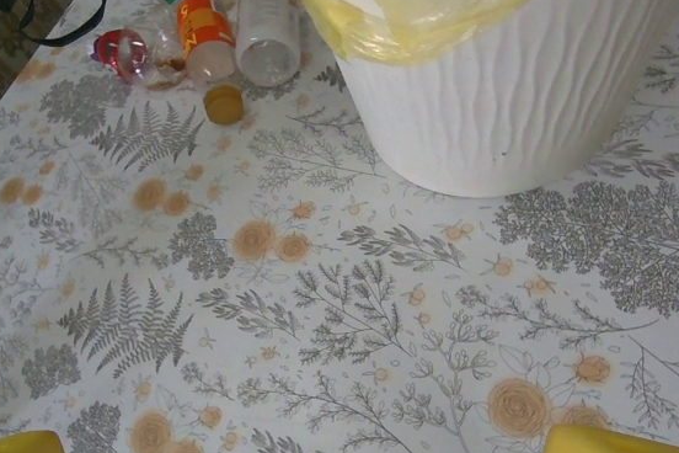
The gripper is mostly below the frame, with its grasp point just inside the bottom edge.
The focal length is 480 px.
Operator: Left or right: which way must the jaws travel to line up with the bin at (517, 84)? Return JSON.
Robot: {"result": "right"}
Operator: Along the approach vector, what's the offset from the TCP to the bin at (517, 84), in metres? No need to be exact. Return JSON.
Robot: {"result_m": 0.21}
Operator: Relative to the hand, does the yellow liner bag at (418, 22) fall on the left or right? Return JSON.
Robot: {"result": "right"}
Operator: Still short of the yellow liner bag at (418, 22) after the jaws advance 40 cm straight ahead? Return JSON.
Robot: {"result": false}
